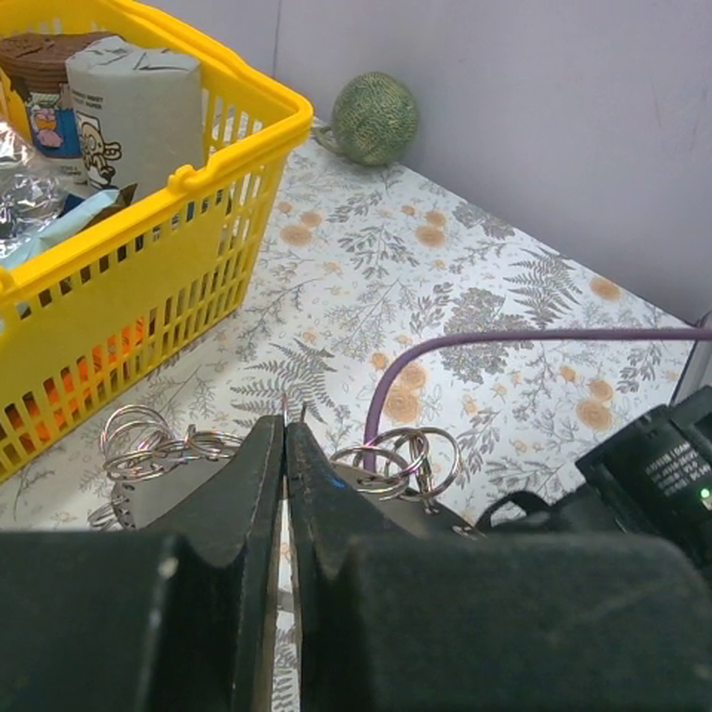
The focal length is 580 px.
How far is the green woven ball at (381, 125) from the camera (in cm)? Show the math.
Real size: about 11.5 cm
Edges: (338, 96), (408, 143)
Size in pixels = sqrt((408 - 338)^2 + (143 - 96)^2) = 84 px
Depth = focal length * real size / size in pixels = 580 * 11.5 / 84 = 79.4 cm
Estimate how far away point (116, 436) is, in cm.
53.6
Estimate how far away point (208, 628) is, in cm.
4.4
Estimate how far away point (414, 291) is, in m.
0.71
